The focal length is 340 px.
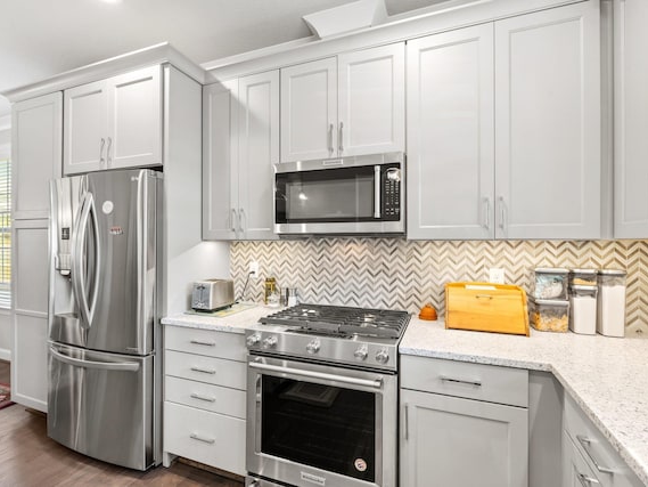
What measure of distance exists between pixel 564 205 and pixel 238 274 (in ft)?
7.13

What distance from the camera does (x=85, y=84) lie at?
2437 millimetres

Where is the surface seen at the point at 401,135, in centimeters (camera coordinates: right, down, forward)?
(43, -61, 191)

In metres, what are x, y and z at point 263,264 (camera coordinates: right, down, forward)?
(-0.46, 0.16, 2.63)

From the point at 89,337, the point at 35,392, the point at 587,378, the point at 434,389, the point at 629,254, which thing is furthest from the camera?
the point at 35,392

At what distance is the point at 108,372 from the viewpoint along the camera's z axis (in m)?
2.11

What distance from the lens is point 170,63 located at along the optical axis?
2.15m

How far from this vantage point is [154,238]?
82.3 inches

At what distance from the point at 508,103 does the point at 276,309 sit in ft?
6.06

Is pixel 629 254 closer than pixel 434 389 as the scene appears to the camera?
No

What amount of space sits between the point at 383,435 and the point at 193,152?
2066 mm

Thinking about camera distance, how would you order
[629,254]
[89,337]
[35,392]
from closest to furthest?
[629,254], [89,337], [35,392]

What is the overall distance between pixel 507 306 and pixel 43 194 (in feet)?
10.8

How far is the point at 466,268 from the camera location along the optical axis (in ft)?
6.87

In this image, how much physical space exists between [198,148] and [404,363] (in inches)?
76.4

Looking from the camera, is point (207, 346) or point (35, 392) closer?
point (207, 346)

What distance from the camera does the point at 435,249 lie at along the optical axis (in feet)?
7.09

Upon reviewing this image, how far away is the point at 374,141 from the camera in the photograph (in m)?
1.97

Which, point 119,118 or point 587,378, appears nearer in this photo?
point 587,378

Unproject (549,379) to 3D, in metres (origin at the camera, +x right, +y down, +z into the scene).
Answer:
(0.89, 0.54, 1.35)

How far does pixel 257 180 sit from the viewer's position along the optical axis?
2282 mm

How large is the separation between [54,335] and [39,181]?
120cm

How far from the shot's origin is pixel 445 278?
2.13 meters
